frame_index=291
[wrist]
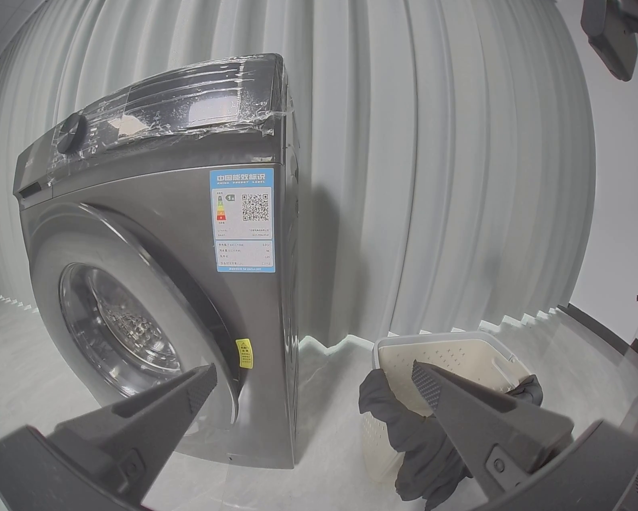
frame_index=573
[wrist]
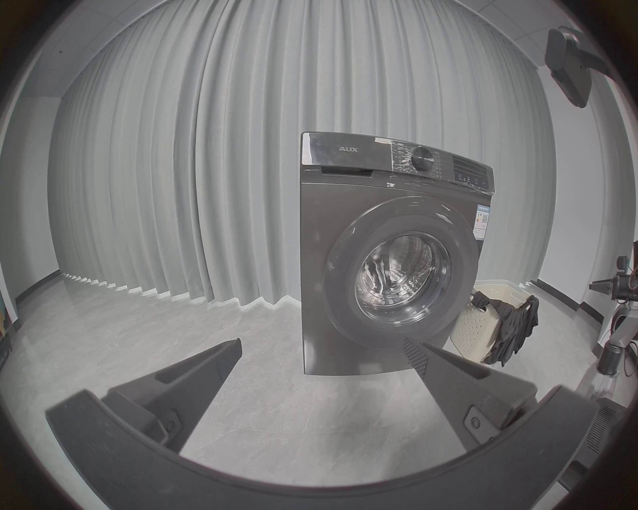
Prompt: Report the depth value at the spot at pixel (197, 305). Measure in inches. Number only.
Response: 39.7

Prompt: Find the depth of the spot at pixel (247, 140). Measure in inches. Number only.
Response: 31.5

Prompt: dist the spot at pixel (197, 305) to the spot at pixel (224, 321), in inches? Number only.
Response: 11.6

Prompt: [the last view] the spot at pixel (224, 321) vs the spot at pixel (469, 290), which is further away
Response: spot at pixel (224, 321)

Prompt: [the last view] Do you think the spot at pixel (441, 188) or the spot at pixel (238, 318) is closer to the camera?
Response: spot at pixel (441, 188)

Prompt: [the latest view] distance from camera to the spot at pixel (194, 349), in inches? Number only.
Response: 26.8

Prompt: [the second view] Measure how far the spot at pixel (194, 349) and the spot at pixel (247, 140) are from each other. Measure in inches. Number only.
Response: 44.7

